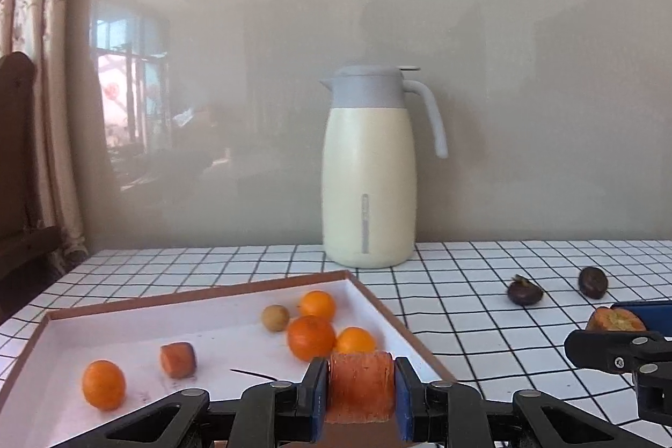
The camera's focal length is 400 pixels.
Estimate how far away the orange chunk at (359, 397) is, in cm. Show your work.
Real size: about 2.4 cm
Endpoints: (358, 352), (361, 423)
Apparent size = sqrt((361 - 358)^2 + (423 - 352)^2) = 71 px
Distance = focal length * real size / apparent size = 400 * 2.4 / 71 = 13.5 cm
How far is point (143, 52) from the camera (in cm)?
55.6
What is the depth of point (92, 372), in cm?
25.8
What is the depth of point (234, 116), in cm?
60.7
